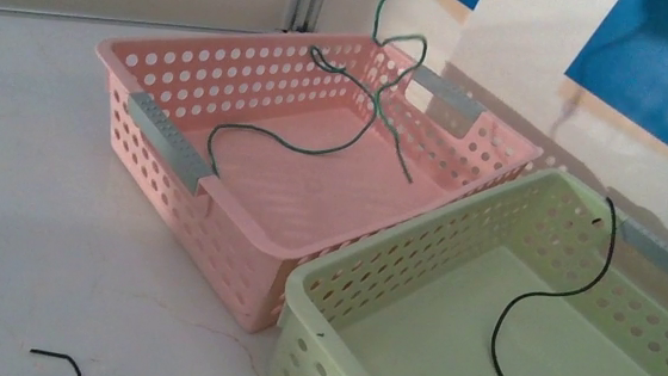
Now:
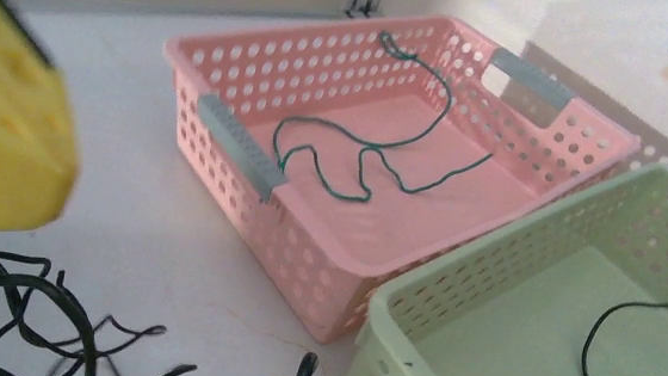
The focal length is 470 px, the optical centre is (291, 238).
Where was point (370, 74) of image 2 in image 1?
[302, 86]
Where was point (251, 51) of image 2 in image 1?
[184, 57]
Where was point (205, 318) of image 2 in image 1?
[135, 309]
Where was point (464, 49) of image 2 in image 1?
[389, 66]
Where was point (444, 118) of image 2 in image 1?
[371, 129]
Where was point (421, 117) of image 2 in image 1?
[351, 128]
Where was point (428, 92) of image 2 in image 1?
[358, 105]
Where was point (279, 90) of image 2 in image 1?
[214, 96]
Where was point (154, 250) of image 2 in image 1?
[84, 245]
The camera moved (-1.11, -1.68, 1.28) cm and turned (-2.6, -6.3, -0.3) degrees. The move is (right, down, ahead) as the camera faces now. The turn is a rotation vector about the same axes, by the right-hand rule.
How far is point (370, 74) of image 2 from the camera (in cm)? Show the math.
Same point in image 1: (302, 86)
Lens distortion: small
Without the rotation = (302, 86) rotated by (2.6, 6.3, 0.3) degrees = (356, 61)
Parallax in x = 356 - 370 = -14 px
Pixels from centre = 356 - 291 = 65 px
Depth = (focal length * move right - pixels from centre * move ahead) / parallax = (470 * (-1.11) - 65 * 1.28) / (-14) = (-521.7 - 83.2) / (-14) = -604.9 / (-14) = 43.2 cm
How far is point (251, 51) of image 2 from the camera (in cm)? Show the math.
Same point in image 1: (184, 57)
Lens distortion: small
Without the rotation = (184, 57) rotated by (2.6, 6.3, 0.3) degrees = (237, 35)
Parallax in y = 35 - 51 = -16 px
Pixels from centre = 35 - 238 = -203 px
Depth = (focal length * move down - pixels from centre * move ahead) / parallax = (470 * (-1.68) - (-203) * 1.28) / (-16) = (-789.6 - (-259.84)) / (-16) = -529.76 / (-16) = 33.1 cm
